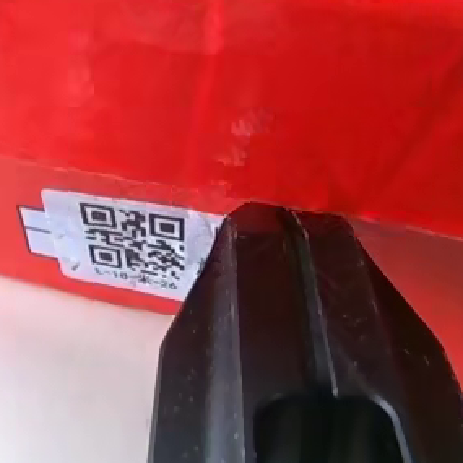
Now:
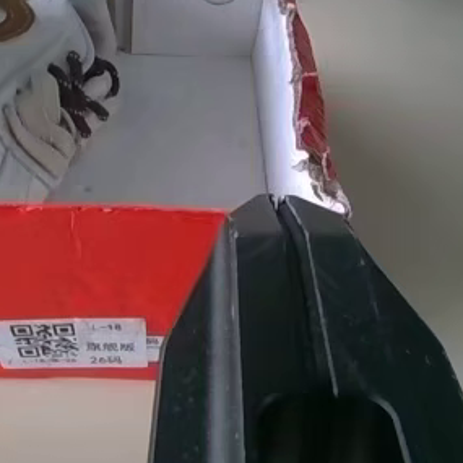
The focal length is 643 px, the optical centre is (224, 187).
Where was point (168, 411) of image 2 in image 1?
on the gripper
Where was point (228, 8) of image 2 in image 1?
out of view
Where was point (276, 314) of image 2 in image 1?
on the gripper
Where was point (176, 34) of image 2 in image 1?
out of view
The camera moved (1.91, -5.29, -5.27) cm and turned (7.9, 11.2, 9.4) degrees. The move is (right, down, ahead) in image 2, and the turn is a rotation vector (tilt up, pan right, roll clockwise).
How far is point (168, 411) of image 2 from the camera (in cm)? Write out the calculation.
Same point in image 1: it moves with the camera, so can't triangulate
Depth ~ 6.2 cm
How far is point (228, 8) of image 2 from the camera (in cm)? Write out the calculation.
Same point in image 1: out of view, so can't triangulate
Depth ~ 30.0 cm
